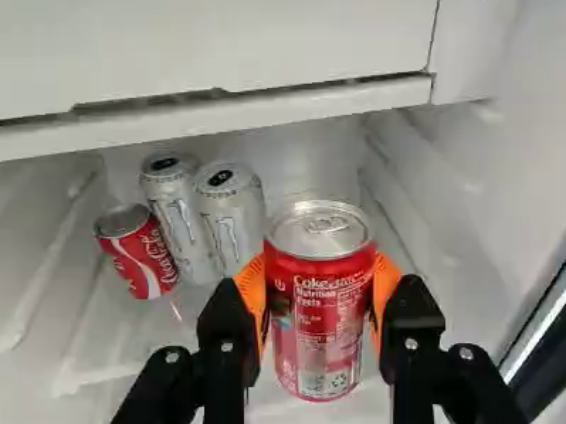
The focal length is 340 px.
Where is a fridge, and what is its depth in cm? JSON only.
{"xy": [494, 51], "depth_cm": 21.4}
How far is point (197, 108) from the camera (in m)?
0.205
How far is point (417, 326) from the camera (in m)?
0.136
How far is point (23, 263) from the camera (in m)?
0.302
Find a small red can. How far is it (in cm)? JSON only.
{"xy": [128, 233], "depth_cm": 34.2}
